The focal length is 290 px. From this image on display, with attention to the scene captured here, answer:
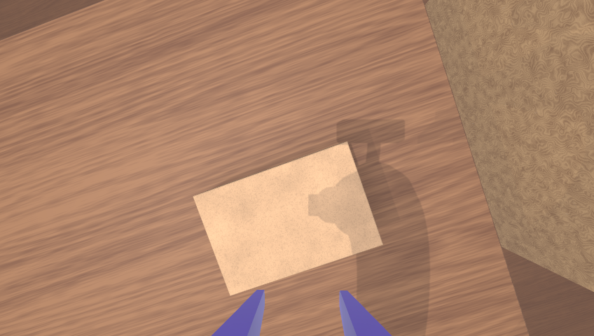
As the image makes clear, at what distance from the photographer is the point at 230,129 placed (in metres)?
0.39

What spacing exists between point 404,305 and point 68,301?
47.3 centimetres

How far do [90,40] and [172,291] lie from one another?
36.1cm

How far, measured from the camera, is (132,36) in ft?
1.26

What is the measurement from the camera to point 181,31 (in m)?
0.38

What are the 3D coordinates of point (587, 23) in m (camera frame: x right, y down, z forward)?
(0.439, -0.219, 0.433)

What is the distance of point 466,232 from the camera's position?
0.38 m

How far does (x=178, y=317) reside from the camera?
1.325ft

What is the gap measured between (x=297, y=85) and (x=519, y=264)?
4.819ft

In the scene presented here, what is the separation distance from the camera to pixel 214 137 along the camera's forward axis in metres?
0.39

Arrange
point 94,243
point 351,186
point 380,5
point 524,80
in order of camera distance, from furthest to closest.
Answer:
point 524,80
point 94,243
point 380,5
point 351,186

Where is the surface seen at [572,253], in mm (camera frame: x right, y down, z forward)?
(585, 181, 608)

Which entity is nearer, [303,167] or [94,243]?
[303,167]

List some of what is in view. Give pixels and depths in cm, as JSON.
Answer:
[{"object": "box", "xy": [288, 218], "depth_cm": 32.7}]

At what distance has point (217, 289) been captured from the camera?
0.40m

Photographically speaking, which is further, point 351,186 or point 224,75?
point 224,75

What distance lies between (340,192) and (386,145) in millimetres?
106

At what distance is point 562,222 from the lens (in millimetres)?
606
